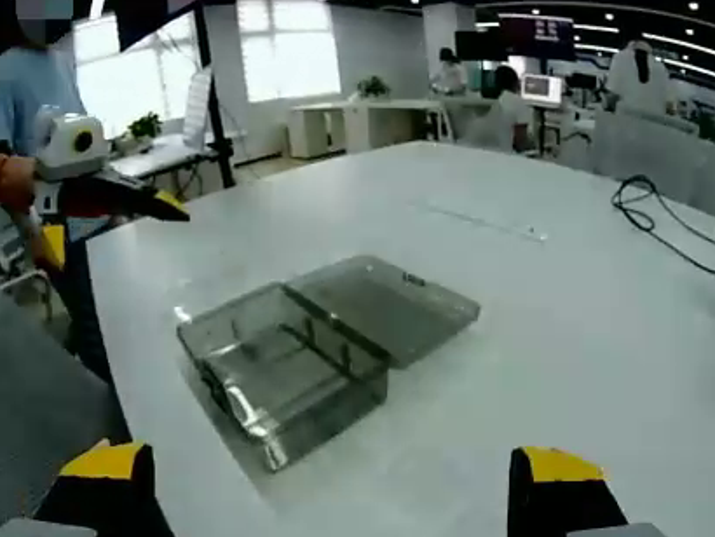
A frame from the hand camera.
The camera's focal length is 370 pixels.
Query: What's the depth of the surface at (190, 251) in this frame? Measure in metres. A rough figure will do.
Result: Approximately 0.57 m.
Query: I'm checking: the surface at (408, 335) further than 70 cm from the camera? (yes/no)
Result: no
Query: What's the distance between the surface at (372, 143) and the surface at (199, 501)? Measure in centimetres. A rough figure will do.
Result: Around 411 cm.
